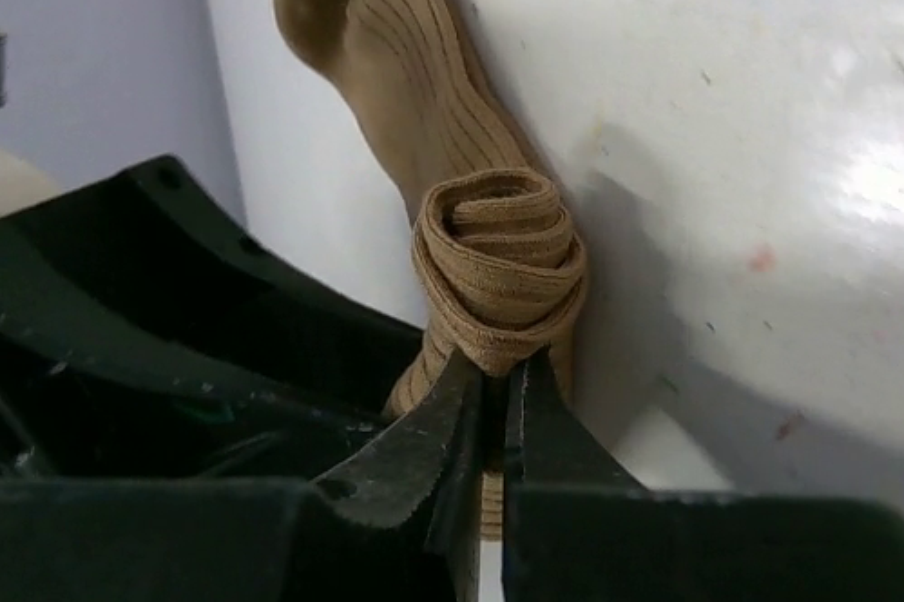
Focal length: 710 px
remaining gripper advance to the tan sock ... 3.9 inches
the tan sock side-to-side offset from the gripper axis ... 1.6 inches left
